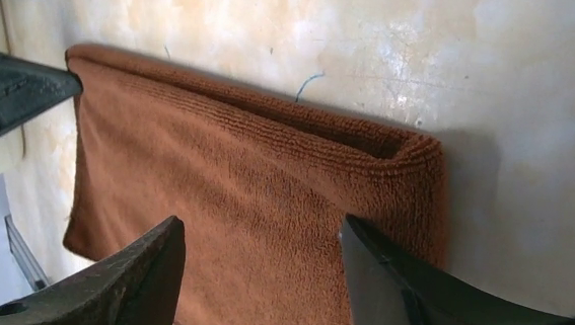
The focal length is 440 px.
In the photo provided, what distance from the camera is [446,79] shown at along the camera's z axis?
0.400ft

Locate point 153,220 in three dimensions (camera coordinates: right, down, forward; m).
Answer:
(-0.083, 0.036, 0.268)

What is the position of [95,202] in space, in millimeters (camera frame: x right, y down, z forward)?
(-147, 31, 332)

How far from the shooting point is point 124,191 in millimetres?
292

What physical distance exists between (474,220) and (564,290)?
2.7cm

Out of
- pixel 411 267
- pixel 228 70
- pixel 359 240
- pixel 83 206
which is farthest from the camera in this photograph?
pixel 83 206

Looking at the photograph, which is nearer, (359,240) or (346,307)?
(359,240)

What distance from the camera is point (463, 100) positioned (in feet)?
0.393

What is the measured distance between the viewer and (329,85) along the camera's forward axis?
154 millimetres

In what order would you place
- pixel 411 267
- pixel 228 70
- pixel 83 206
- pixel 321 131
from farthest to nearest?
pixel 83 206
pixel 228 70
pixel 321 131
pixel 411 267

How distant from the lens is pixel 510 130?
0.112m

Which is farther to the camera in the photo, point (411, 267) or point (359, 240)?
point (359, 240)

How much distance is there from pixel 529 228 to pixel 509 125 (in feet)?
0.090

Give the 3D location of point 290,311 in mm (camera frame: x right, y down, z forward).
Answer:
(1, 63, 186)

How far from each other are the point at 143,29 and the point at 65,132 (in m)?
0.198

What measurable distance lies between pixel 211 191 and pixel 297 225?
5.9 cm

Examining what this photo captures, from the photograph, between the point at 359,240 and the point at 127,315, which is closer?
the point at 127,315

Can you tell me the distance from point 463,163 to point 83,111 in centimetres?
27.5

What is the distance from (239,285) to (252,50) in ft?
0.362

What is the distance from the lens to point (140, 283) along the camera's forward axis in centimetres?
9.7

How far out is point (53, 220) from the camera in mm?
506

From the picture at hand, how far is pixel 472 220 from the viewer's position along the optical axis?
12.5 cm

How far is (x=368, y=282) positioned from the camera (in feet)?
0.366
